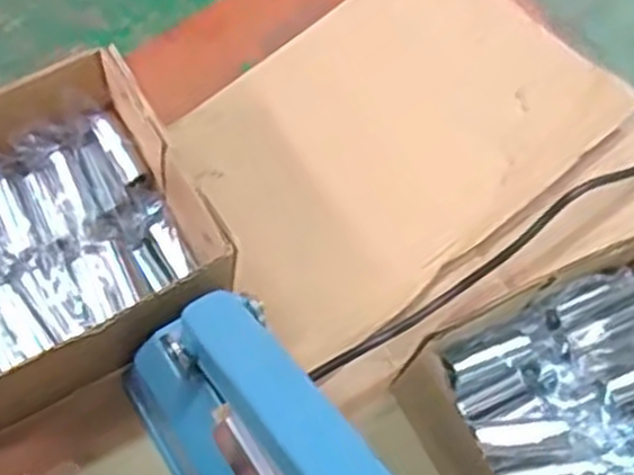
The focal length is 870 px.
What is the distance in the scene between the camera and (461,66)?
603 mm

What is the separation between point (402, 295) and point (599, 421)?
127 millimetres

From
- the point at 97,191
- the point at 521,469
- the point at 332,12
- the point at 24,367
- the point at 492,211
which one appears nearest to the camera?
the point at 24,367

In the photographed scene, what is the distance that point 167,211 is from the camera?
1.615 feet

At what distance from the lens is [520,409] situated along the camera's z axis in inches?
18.29

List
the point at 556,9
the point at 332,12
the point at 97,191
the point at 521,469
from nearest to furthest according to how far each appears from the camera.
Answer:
the point at 521,469 → the point at 97,191 → the point at 332,12 → the point at 556,9

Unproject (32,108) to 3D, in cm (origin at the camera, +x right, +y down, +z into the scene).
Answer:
(-15.9, -7.3, 47.5)

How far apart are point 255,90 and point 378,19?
102mm

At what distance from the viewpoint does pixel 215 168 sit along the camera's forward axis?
54.7 cm

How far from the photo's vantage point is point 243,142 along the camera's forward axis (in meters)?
0.563

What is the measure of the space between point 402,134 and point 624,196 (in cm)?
14.1

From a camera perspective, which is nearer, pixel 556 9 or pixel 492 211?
pixel 492 211

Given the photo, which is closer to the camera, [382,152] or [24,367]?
[24,367]

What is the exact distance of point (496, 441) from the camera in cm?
44.5

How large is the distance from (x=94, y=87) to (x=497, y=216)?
0.253m

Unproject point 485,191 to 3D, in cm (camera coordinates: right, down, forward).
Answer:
(10.2, -2.7, 55.6)

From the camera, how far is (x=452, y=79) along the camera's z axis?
1.969 ft

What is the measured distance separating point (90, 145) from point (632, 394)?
32.6 centimetres

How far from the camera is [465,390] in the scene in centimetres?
46.0

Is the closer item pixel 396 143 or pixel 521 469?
pixel 521 469

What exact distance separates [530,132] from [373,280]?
0.476ft

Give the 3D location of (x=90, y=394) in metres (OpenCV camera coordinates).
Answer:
(-0.129, 0.089, 0.477)

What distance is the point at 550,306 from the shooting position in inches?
18.56
